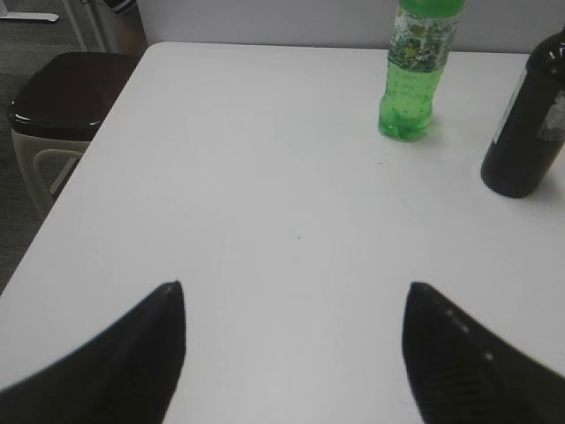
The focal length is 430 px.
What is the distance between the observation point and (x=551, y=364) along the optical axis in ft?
1.012

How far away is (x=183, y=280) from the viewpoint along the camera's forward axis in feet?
1.181

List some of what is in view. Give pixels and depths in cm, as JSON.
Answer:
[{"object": "dark stool", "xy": [62, 98], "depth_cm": 74.9}]

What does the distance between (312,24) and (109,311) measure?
1.417 ft

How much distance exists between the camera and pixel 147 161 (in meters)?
0.455

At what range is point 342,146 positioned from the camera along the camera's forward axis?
462 mm

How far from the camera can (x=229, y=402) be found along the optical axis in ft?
0.974

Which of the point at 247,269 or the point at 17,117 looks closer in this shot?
the point at 247,269

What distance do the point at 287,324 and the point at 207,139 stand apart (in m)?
0.232

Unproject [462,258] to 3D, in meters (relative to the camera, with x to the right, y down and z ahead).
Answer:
(0.151, 0.051, 0.367)

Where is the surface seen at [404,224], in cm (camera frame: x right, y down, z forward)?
(11.0, 2.4, 39.1)

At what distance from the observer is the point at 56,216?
0.408m

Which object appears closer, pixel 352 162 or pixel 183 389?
pixel 183 389

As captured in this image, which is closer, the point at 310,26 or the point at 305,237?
the point at 305,237

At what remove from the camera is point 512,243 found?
376mm

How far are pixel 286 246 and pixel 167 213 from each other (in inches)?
4.66

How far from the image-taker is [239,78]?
0.550 meters

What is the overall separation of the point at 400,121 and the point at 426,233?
5.00 inches
